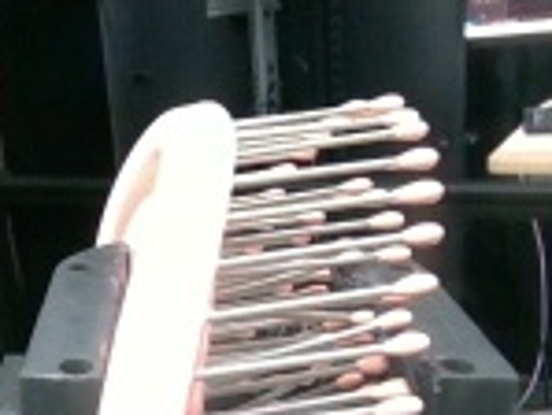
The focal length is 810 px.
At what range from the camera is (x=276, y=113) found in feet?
6.917

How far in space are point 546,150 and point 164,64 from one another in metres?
0.694

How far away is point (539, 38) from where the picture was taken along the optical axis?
4.837 feet

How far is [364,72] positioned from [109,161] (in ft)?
2.125

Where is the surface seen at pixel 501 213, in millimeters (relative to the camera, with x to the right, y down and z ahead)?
(275, 10, 1048)

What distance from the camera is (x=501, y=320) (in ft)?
5.646

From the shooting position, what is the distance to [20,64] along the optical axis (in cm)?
139.1

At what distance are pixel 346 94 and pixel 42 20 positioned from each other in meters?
0.784

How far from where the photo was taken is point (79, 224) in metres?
1.422

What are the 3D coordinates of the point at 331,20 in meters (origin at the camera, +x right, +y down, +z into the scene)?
(0.117, -0.420, 1.917)

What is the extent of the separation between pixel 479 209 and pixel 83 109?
2.281ft

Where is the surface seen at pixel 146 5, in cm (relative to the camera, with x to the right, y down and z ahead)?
(-24.2, -36.7, 150.0)

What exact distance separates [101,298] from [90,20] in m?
1.311

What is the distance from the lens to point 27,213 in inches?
57.02

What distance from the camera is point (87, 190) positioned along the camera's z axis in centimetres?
132.6

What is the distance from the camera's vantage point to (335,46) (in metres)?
1.928

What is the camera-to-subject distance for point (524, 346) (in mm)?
1718
